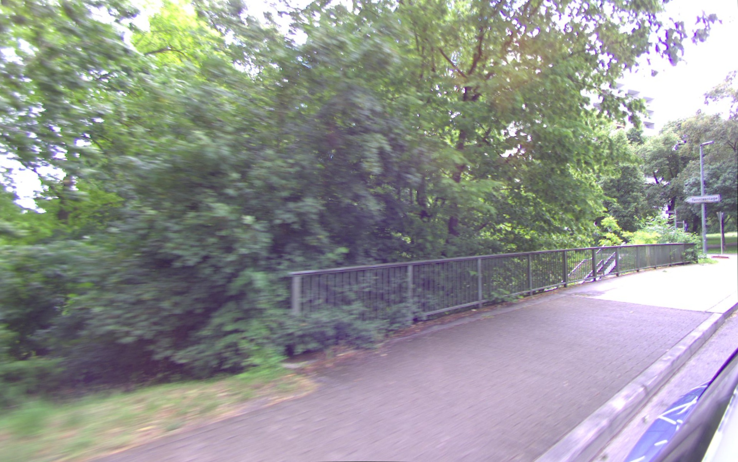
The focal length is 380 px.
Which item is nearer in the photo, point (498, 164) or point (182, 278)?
point (182, 278)

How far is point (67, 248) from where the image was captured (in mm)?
5904

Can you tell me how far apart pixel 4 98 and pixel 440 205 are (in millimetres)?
7418

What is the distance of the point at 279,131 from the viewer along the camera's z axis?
518 centimetres

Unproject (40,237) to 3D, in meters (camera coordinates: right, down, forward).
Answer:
(-9.93, 0.32, 11.72)

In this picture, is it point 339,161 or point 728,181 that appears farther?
point 728,181

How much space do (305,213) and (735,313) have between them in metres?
8.14

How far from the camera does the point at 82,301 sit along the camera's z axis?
16.1 ft

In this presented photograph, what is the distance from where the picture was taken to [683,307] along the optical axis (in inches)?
276

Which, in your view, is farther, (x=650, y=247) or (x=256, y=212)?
(x=650, y=247)

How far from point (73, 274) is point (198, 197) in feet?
7.60

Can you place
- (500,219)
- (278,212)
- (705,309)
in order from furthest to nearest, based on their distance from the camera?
(500,219) > (705,309) > (278,212)

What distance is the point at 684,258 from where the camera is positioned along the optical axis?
17.2 m

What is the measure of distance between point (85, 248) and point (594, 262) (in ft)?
40.1

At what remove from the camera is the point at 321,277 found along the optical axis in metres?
5.28

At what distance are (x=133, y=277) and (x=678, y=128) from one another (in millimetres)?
58065

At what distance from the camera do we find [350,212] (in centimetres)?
543

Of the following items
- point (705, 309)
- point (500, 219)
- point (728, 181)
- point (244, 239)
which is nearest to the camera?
point (244, 239)

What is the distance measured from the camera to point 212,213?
4.14 meters

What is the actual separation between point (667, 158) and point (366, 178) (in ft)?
164

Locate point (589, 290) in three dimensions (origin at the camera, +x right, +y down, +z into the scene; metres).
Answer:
(5.31, 1.45, 9.00)

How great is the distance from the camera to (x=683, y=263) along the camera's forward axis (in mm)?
16579

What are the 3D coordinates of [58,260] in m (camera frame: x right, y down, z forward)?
(-4.74, 0.50, 5.91)
